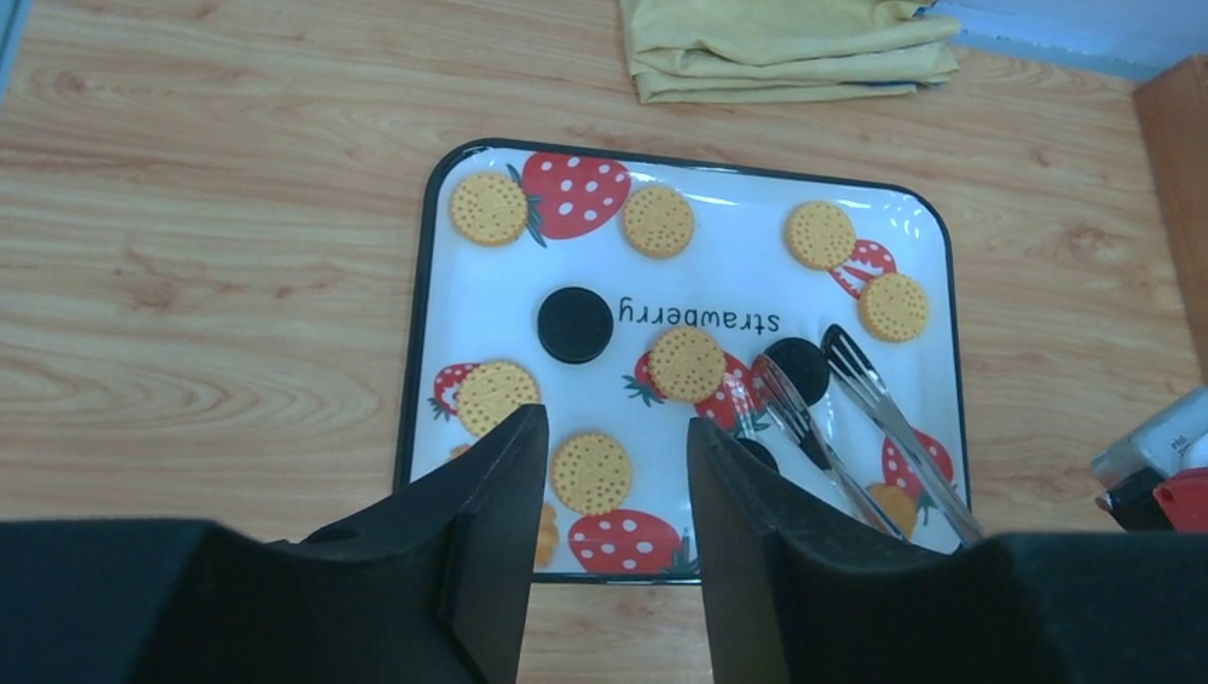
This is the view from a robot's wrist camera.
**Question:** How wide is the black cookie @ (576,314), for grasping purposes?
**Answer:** I'd say 1.8 inches.

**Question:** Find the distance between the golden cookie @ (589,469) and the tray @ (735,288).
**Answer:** Somewhere around 6.0 inches.

